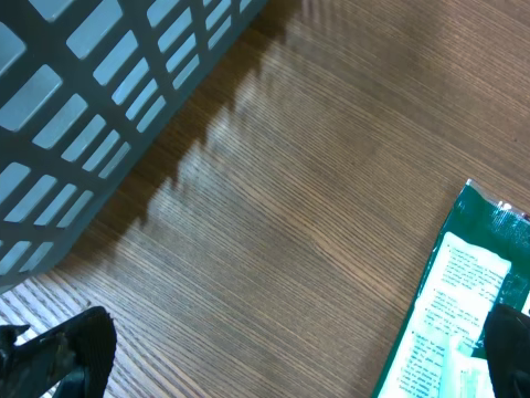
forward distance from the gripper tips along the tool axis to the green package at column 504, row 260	15 cm
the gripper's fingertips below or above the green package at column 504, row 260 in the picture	below
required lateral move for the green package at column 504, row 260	right
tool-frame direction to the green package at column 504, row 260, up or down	down
